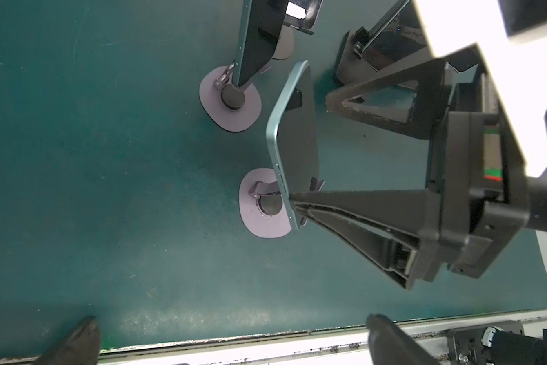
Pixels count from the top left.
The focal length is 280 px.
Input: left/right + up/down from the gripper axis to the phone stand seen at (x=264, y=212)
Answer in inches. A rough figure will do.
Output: right 2 / down 4
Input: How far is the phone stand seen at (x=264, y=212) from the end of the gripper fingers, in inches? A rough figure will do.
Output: 10
